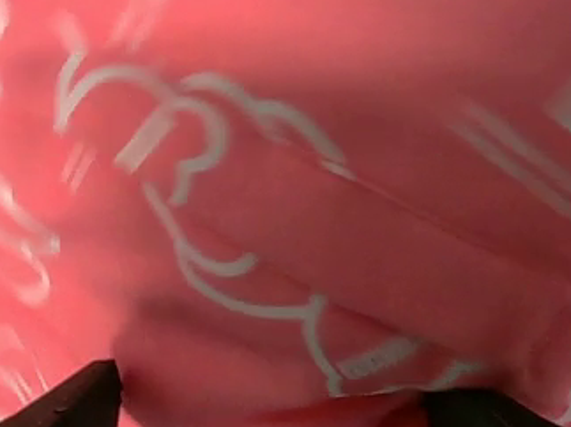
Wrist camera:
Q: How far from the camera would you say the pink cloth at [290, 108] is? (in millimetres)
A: 129mm.
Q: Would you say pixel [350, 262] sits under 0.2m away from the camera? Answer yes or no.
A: Yes.
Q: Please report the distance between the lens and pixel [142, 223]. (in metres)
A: 0.139m.
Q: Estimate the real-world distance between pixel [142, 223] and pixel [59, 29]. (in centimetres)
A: 4.5cm.
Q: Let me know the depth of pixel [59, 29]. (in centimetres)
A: 14.7cm.
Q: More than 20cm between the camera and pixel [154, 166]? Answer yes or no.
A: No.
